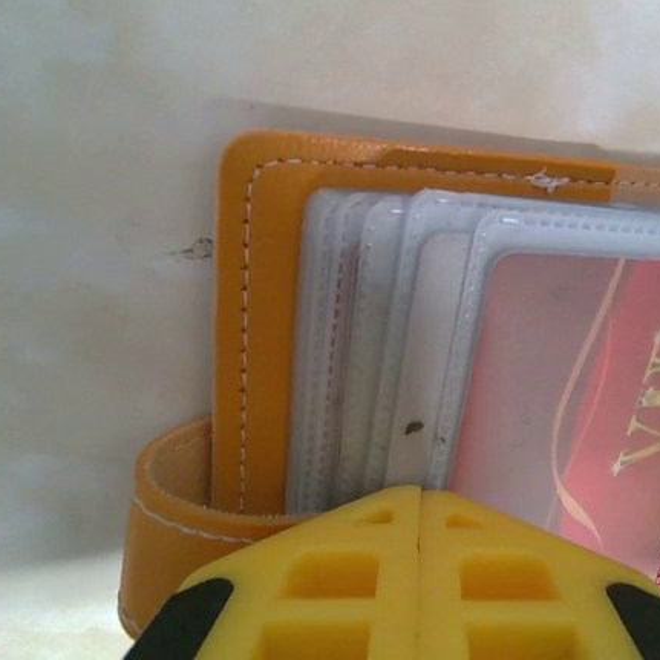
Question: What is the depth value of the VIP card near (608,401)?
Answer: Approximately 3.7 inches.

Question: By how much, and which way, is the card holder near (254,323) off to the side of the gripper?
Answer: 0.8 inches to the left.

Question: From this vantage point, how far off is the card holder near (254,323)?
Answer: Approximately 3.1 inches.

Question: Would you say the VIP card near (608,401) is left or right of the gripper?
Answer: Right.

